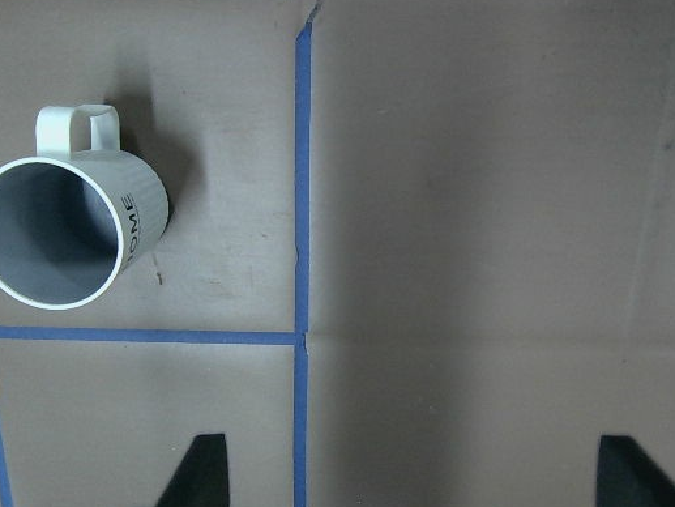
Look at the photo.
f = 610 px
| nearer of point (569, 241) and point (637, 474) | point (637, 474) |
| point (650, 298) depth from viewpoint (cm) | 43.3 |
| depth to point (204, 127) (cm) | 40.9 |
| point (58, 324) distance from viewpoint (cm) | 45.5 |
| point (282, 120) depth (from camera) (cm) | 40.5 |
| point (541, 265) depth value (cm) | 42.8 |
